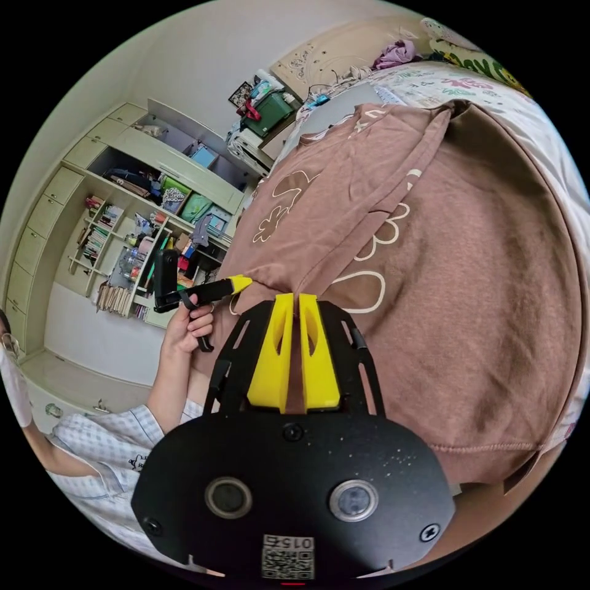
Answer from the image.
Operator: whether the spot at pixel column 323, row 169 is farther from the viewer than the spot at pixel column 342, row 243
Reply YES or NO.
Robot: YES.
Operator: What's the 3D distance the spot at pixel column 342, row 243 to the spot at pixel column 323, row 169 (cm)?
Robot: Around 25.5 centimeters.
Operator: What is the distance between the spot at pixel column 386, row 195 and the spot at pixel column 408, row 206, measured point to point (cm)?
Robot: Around 3.4 centimeters.
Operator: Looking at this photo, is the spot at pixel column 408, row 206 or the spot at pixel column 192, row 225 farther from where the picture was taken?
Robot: The spot at pixel column 192, row 225.
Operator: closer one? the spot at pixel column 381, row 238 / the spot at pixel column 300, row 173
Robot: The spot at pixel column 381, row 238.
